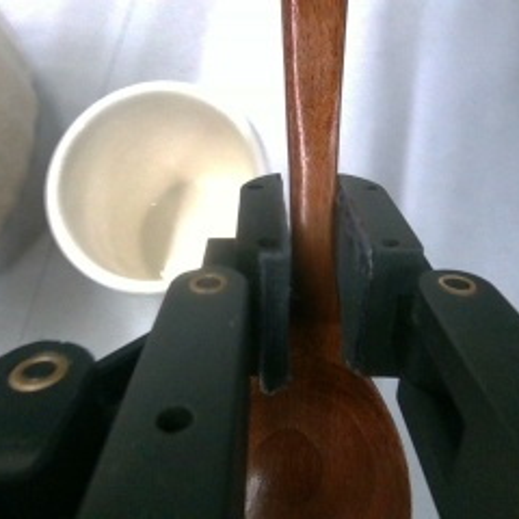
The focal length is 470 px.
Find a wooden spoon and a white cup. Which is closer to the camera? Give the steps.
Wooden spoon: at (327, 459), depth ≈ 9.7 cm
White cup: at (158, 156), depth ≈ 17.0 cm
Depths: 9.7 < 17.0
Closer: wooden spoon
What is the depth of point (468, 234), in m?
0.192
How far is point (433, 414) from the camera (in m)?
0.076
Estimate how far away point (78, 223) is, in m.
0.137
